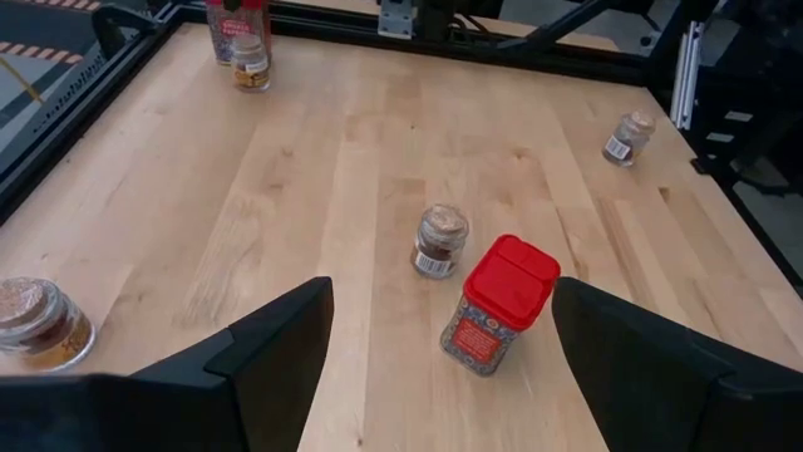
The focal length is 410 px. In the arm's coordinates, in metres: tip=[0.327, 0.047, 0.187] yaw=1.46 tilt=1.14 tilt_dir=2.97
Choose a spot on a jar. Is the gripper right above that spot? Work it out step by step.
Jar: at (442, 234)
Going straight down, the gripper lands: below the picture
Gap right in the picture: about 0.035 m
Gap up in the picture: about 0.154 m
Picture right, in the arm's axes = (cos(yaw), sin(yaw)) = (cos(1.46), sin(1.46)) = (0.111, 0.994)
Picture up, in the arm's axes = (-sin(yaw), cos(yaw)) = (-0.994, 0.111)
Move = gap right * picture right + gap up * picture up = 0.035 * (0.111, 0.994) + 0.154 * (-0.994, 0.111) = (-0.149, 0.052) m
New position = tip + move = (0.327, 0.047) + (-0.149, 0.052) = (0.178, 0.099) m
Distance to move = sqrt((-0.149)^2 + 0.052^2) = 0.158 m
Lined up (within 0.02 m)? 0.158 >= 0.02, so no
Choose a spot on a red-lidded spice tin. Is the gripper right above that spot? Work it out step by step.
Red-lidded spice tin: at (511, 280)
Going straight down, the gripper lands: below the picture
Gap right in the picture: about 0.071 m
Gap up in the picture: about 0.094 m
Picture right, in the arm's axes = (cos(yaw), sin(yaw)) = (cos(1.46), sin(1.46)) = (0.111, 0.994)
Picture up, in the arm's axes = (-sin(yaw), cos(yaw)) = (-0.994, 0.111)
Move = gap right * picture right + gap up * picture up = 0.071 * (0.111, 0.994) + 0.094 * (-0.994, 0.111) = (-0.086, 0.081) m
New position = tip + move = (0.327, 0.047) + (-0.086, 0.081) = (0.241, 0.128) m
Distance to move = sqrt((-0.086)^2 + 0.081^2) = 0.118 m
Lined up (within 0.02 m)? 0.118 >= 0.02, so no
